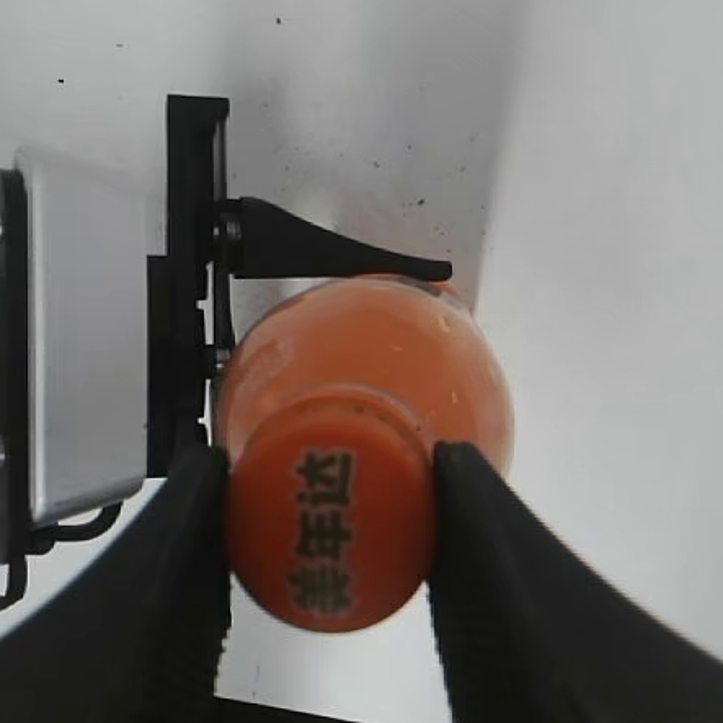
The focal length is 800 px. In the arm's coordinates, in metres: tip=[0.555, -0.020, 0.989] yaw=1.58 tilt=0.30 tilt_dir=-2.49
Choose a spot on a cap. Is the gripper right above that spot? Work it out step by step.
Cap: at (333, 529)
Spot straight below the gripper: (334, 504)
Gap right in the picture ≈ 0.001 m
Gap up in the picture ≈ -0.002 m
Picture right, in the arm's axes = (cos(yaw), sin(yaw)) = (cos(1.58), sin(1.58)) = (-0.009, 1.000)
Picture up, in the arm's axes = (-sin(yaw), cos(yaw)) = (-1.000, -0.009)
Move = gap right × picture right + gap up × picture up = 0.001 × (-0.009, 1.000) + (-0.002) × (-1.000, -0.009) = (0.002, 0.001) m
Target = tip + move = (0.555, -0.020) + (0.002, 0.001) = (0.557, -0.019) m
Length of the move = √(0.002² + 0.001²) = 0.002 m
Lined up (within 0.02 m)? 0.002 < 0.02, so yes
